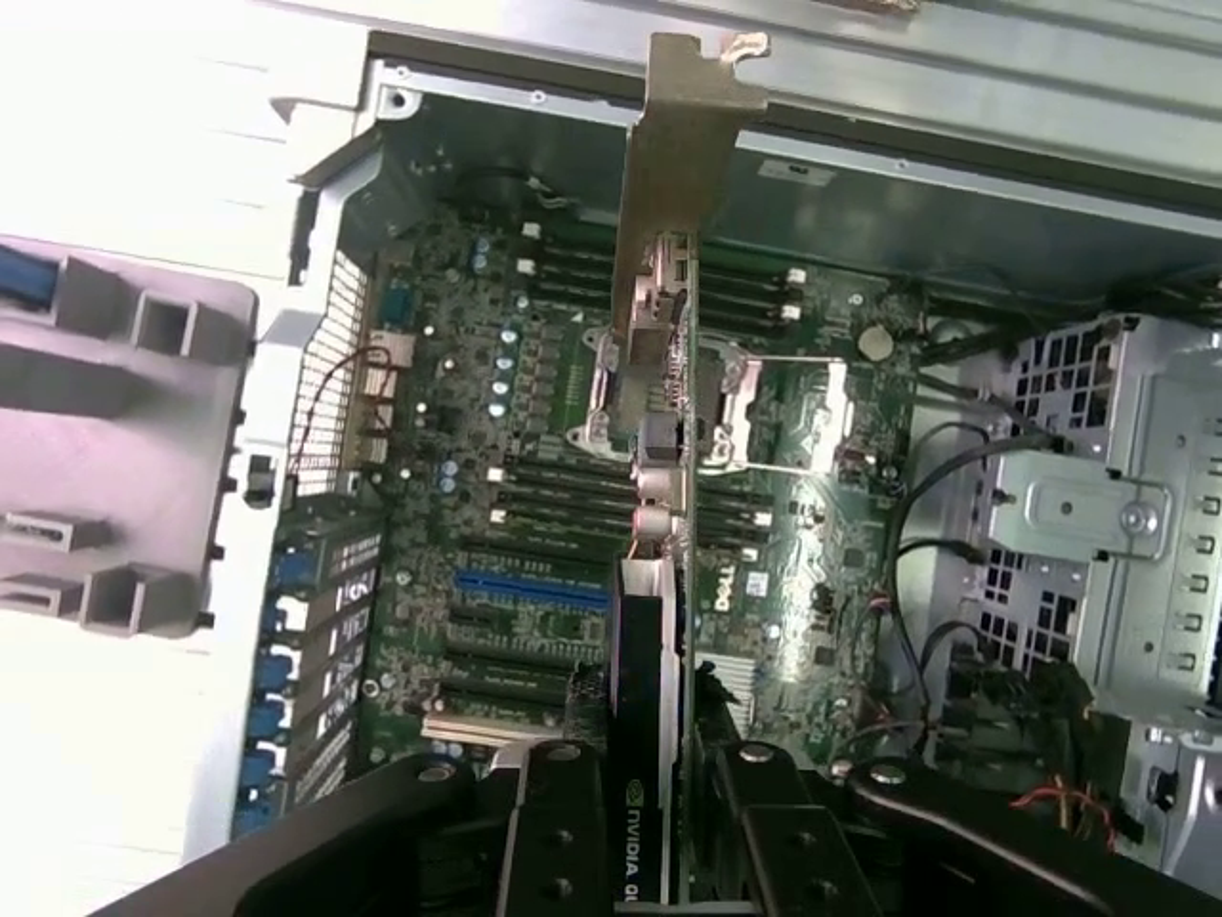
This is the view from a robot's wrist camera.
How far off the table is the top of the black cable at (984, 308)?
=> 24mm.
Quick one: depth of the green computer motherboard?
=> 422mm.
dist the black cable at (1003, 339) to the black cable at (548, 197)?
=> 279mm.
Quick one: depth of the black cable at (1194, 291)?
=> 343mm.
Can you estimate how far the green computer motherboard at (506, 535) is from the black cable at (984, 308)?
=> 311mm.
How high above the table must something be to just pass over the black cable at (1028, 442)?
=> 84mm.
